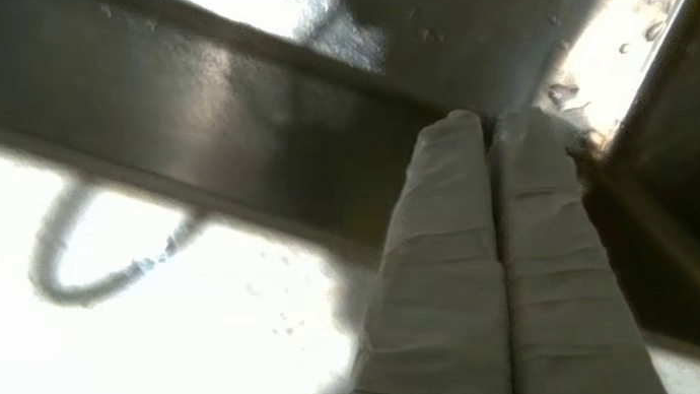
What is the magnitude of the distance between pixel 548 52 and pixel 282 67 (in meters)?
0.176

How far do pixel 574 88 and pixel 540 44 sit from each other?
0.040 meters

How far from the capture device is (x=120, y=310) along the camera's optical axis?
23.1 centimetres

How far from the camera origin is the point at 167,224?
0.726ft

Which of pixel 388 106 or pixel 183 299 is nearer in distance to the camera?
pixel 183 299

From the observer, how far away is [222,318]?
0.235 m

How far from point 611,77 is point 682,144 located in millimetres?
74

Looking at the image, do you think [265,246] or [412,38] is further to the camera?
[412,38]

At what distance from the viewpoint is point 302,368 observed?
245 mm

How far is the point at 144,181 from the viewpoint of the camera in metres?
0.226

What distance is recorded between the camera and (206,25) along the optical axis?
411mm

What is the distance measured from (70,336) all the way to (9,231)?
41 millimetres

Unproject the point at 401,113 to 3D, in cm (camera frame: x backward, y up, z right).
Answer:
(-40.9, 5.3, 3.2)

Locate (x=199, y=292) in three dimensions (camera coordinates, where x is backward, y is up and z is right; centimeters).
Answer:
(-23.0, -3.2, -5.1)

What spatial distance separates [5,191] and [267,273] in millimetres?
84

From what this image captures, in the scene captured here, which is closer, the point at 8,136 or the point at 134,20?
the point at 8,136

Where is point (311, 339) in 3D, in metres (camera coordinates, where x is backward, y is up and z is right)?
(-0.242, -0.051, -0.013)

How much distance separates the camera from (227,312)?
0.768 ft

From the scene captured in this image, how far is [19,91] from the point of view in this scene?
0.253 m

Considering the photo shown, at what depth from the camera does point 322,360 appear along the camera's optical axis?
24.4cm

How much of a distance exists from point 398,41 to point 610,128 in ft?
0.531
